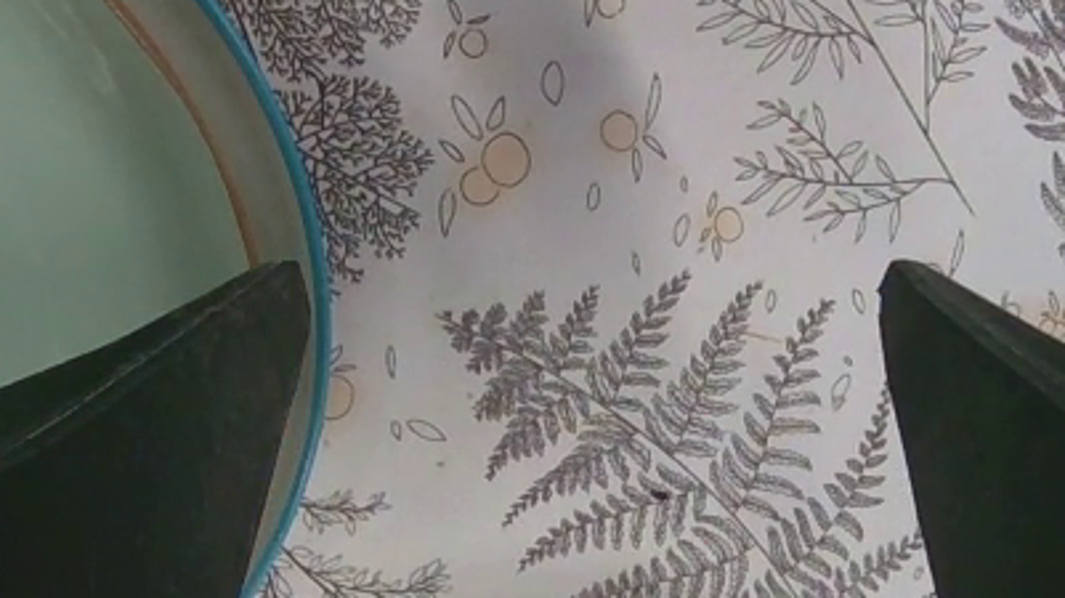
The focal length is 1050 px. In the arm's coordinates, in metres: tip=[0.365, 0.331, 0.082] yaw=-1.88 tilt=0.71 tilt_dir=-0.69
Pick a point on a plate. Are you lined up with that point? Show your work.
Plate: at (22, 142)
Spot straight below the gripper: (495, 180)
Offset right in the picture ≈ -0.081 m
Offset up in the picture ≈ 0.016 m
Picture right, in the arm's axes = (cos(yaw), sin(yaw)) = (cos(-1.88), sin(-1.88)) = (-0.304, -0.953)
Picture up, in the arm's axes = (-sin(yaw), cos(yaw)) = (0.953, -0.304)
Move = offset right × picture right + offset up × picture up = -0.081 × (-0.304, -0.953) + 0.016 × (0.953, -0.304) = (0.040, 0.072) m
New position = tip + move = (0.365, 0.331) + (0.040, 0.072) = (0.405, 0.403) m
Length of the move = √(0.040² + 0.072²) = 0.082 m
Lined up (within 0.02 m)? 0.082 ≥ 0.02, so no
